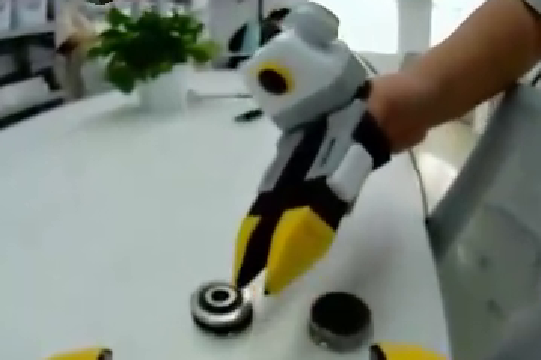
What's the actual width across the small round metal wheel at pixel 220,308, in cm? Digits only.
4.1
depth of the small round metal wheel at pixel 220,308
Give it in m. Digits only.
0.201
